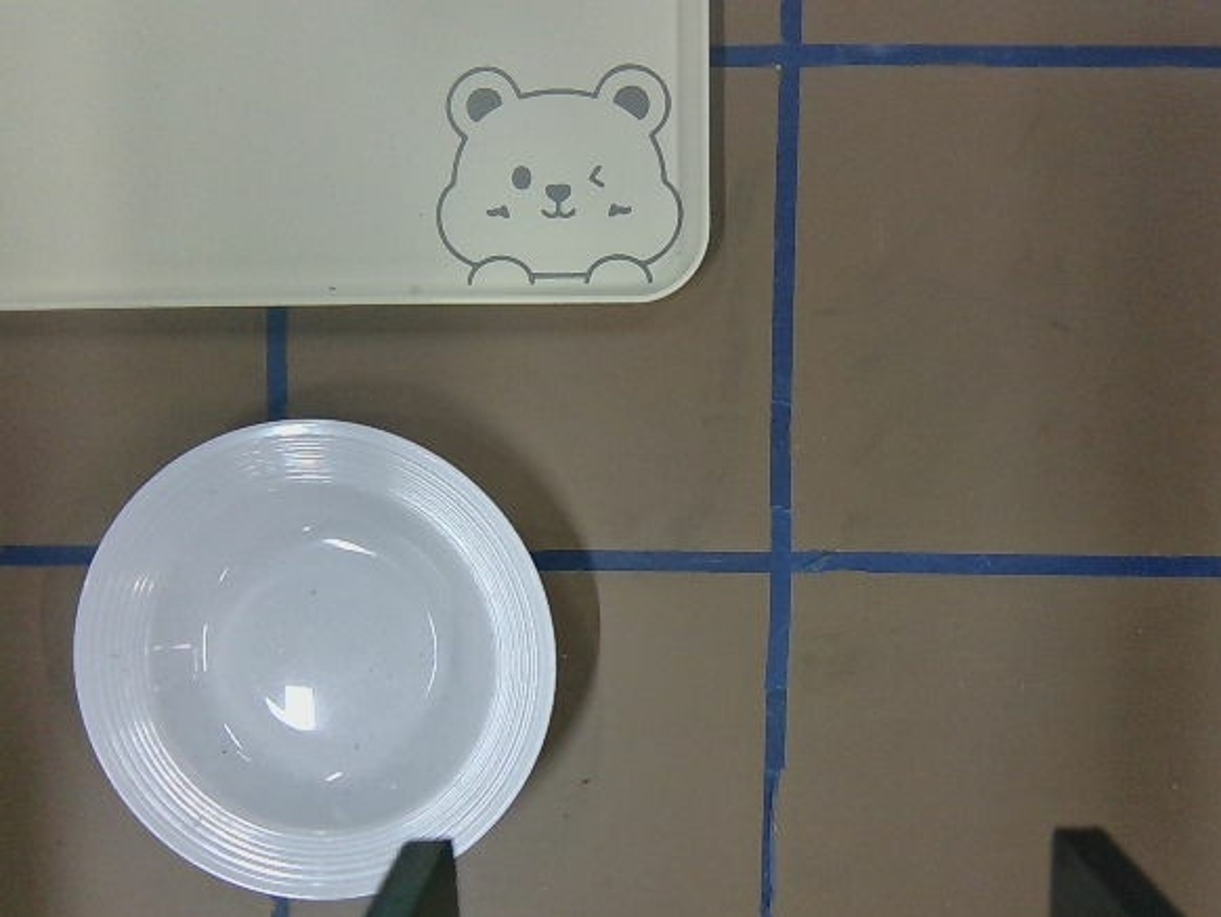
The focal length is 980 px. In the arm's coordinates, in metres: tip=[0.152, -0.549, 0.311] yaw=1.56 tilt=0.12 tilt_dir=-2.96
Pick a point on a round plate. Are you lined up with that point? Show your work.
Round plate: pixel (315, 638)
Going straight down, the gripper lands at: (718, 624)
Error right in the image: about -0.195 m
Error up in the image: about -0.003 m
Image right, in the arm's axes = (cos(yaw), sin(yaw)) = (cos(1.56), sin(1.56)) = (0.011, 1.000)
Image up, in the arm's axes = (-sin(yaw), cos(yaw)) = (-1.000, 0.011)
Move = error right * image right + error up * image up = -0.195 * (0.011, 1.000) + (-0.003) * (-1.000, 0.011) = (0.001, -0.195) m
Target = tip + move = (0.152, -0.549) + (0.001, -0.195) = (0.153, -0.744) m
Distance to move = sqrt(0.001^2 + (-0.195)^2) = 0.195 m
Lined up (within 0.02 m)? 0.195 >= 0.02, so no
